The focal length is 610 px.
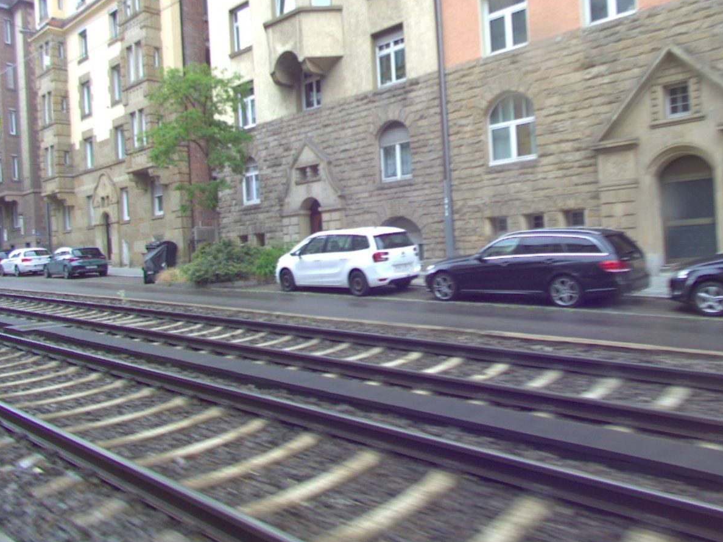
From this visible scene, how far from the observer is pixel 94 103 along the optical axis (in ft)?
119

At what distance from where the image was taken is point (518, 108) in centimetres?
2045

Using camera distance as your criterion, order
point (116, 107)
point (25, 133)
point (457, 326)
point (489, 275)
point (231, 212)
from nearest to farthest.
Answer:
point (457, 326)
point (489, 275)
point (231, 212)
point (116, 107)
point (25, 133)

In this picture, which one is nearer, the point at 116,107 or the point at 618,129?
the point at 618,129

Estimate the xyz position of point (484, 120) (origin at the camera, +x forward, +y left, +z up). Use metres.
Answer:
(17.93, -3.72, 4.40)

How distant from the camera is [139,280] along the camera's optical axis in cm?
2596

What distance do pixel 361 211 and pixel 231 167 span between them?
507cm

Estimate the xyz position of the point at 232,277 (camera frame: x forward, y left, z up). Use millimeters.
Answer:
(20033, 4129, -180)

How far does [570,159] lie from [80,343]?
491 inches

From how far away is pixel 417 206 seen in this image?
1981cm

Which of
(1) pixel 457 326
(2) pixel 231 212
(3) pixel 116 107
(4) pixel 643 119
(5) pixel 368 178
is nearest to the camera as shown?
(1) pixel 457 326

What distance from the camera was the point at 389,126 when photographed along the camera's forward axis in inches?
817

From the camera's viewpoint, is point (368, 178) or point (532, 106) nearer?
point (532, 106)

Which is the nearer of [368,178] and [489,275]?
[489,275]

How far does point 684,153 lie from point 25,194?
44043mm

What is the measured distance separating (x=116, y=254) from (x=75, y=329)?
2641 cm

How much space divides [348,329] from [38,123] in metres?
43.5

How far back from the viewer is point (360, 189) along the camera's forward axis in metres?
21.6

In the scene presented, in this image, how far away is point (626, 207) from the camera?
14830 mm

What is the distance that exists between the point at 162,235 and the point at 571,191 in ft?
72.6

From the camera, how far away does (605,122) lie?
587 inches

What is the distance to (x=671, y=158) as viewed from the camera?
579 inches

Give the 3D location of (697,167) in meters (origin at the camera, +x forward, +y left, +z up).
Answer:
(14.34, -8.26, 2.46)
